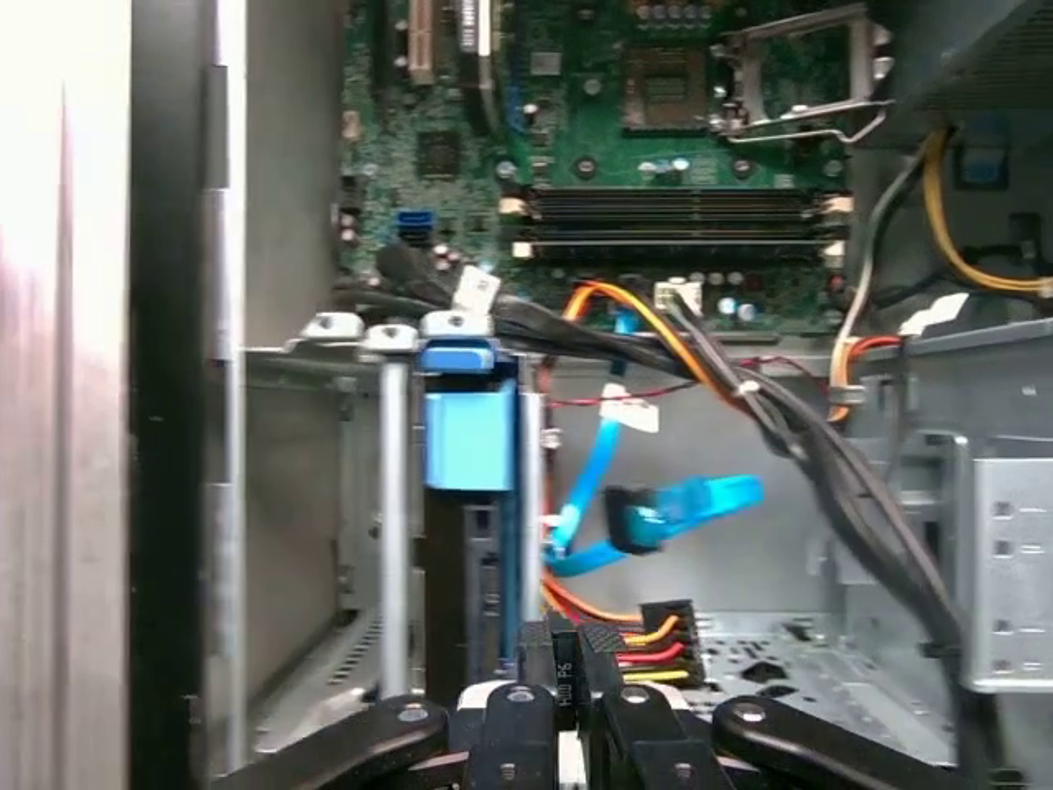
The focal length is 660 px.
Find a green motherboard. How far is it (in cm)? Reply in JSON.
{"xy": [556, 173], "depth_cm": 31.5}
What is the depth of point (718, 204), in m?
0.30
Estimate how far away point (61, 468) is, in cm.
34.3
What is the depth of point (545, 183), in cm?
31.5
